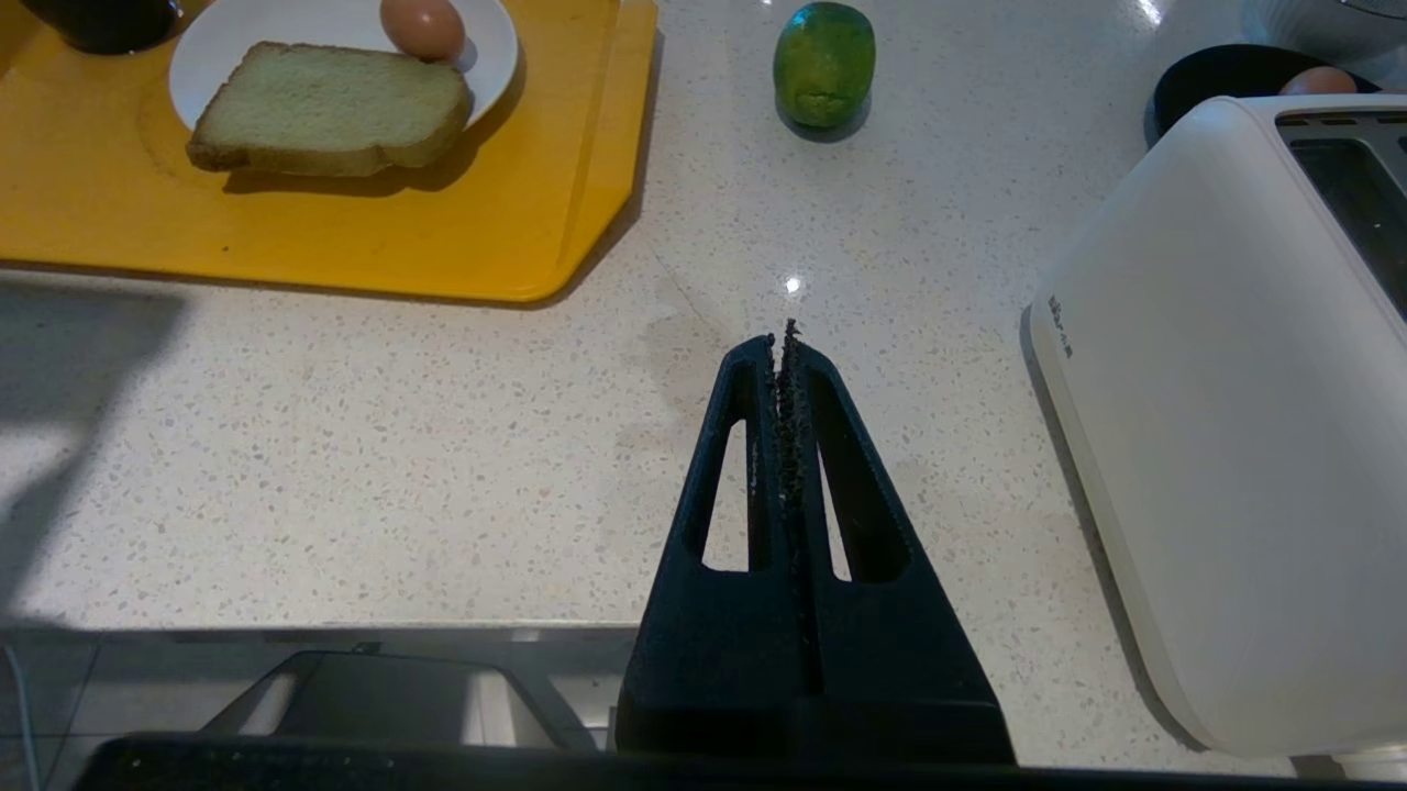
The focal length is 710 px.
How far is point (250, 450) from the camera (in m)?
0.332
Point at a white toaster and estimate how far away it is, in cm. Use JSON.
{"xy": [1242, 419], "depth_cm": 24.4}
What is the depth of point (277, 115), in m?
0.387
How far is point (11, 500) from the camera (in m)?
0.313
